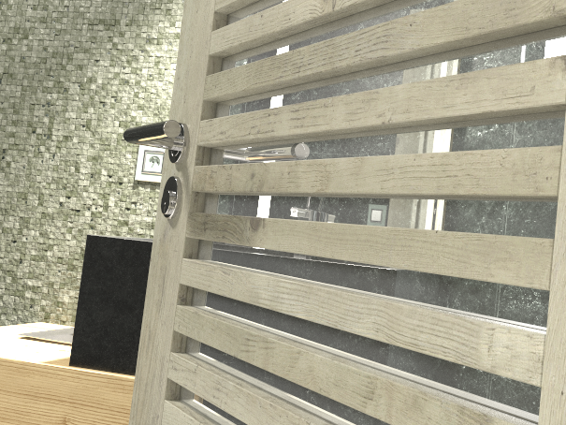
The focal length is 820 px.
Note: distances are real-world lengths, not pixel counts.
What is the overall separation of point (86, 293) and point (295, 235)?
1.33m

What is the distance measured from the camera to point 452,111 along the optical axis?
0.67 metres

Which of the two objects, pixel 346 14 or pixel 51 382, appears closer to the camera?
pixel 346 14

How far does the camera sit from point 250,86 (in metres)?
1.05

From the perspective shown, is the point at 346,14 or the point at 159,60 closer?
the point at 346,14

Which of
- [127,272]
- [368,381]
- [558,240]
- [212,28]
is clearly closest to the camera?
[558,240]

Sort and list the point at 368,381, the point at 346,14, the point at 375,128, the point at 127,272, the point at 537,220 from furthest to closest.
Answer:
the point at 127,272 > the point at 346,14 > the point at 375,128 > the point at 368,381 > the point at 537,220

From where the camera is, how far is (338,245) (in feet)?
2.65

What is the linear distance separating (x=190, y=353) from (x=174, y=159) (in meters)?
0.29

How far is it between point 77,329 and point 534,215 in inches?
66.6

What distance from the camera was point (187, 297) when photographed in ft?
3.93

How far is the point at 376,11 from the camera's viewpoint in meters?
0.83

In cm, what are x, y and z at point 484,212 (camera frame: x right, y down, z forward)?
(16, 0, 65)

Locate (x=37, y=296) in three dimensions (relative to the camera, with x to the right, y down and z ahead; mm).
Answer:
(-806, 276, 2889)

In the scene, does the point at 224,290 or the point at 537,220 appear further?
the point at 224,290

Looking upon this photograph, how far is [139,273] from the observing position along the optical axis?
6.79ft

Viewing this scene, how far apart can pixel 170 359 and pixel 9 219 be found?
75.9 inches

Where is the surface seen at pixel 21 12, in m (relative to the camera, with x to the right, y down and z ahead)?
(-0.90, -0.70, 2.99)

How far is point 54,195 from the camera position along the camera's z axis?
289cm

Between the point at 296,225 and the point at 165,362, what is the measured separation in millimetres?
408

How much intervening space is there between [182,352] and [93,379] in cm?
94

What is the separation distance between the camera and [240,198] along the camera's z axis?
109 cm

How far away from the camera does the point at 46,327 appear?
277 cm
